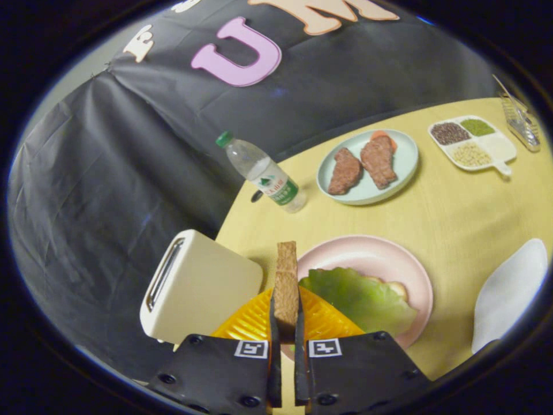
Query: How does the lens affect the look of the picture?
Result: It gives a wide fisheye view with curved distortion and dark corners.
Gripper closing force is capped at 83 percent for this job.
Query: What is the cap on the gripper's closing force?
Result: The closing force is capped at 83 percent.
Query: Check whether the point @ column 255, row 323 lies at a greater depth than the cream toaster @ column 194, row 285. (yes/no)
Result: no
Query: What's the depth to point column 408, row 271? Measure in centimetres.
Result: Its depth is about 16.5 cm.
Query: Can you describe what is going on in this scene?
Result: A gripper holds a brown, bread-like slice over a light wood-toned table set with food items, including a leafy green piece on a plate and two brown pieces that look like meat on another. A toaster, a plastic bottle and a divided dish of grains or beans are also on the table. Dark fabric hangs behind it with large colourful letters on it.
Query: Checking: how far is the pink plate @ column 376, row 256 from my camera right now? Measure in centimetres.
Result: Roughly 21.0 cm.
